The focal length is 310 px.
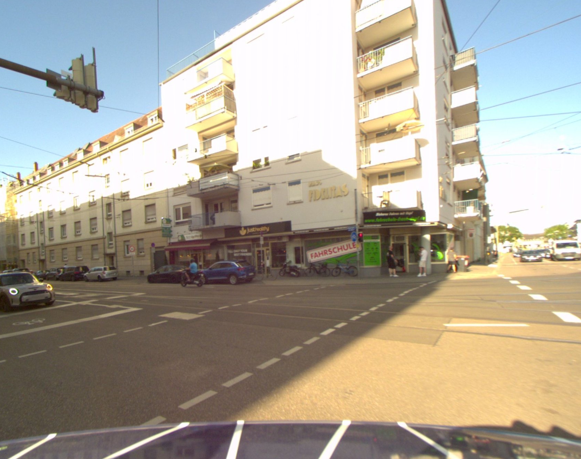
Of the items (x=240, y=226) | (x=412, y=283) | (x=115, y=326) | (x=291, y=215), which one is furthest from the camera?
(x=240, y=226)

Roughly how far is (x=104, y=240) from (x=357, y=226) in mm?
29051

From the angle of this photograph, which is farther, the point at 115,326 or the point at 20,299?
the point at 20,299

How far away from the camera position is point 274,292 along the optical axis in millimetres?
13762

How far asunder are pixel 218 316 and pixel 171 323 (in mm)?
1271

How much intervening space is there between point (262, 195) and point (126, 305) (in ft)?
45.4

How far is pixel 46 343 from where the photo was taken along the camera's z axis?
612 centimetres

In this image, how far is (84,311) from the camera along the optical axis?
1003 centimetres

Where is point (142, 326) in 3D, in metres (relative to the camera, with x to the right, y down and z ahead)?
(-3.89, 2.50, 7.51)

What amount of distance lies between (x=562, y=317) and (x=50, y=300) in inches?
614

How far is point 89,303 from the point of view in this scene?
11.9 metres

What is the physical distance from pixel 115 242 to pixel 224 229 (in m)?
16.2

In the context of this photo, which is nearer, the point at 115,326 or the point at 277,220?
the point at 115,326

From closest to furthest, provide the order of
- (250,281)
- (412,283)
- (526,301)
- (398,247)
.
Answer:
(526,301) → (412,283) → (250,281) → (398,247)

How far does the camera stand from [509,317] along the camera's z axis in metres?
7.67

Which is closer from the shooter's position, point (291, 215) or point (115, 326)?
point (115, 326)

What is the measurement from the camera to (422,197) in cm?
2079

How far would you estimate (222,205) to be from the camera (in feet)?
96.8

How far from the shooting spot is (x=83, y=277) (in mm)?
29819

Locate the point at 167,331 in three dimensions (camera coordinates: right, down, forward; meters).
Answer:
(-2.94, 2.40, 6.89)

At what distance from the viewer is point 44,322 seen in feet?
27.6

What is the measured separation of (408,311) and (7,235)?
6234 cm

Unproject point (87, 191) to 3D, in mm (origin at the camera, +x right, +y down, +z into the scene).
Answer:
(-24980, -4788, 35699)
